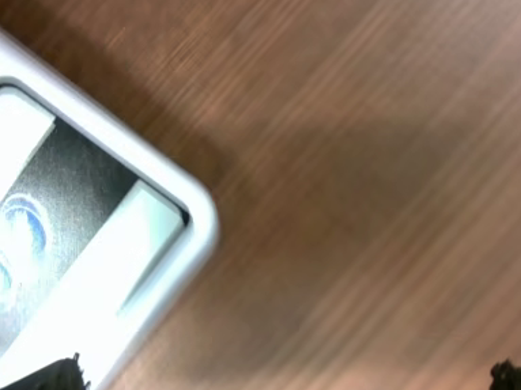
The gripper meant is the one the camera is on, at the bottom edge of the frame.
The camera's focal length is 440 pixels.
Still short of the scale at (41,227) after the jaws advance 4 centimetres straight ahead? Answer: No.
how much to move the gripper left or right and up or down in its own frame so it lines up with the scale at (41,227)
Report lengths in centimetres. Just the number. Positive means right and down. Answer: -6.3, -2.5
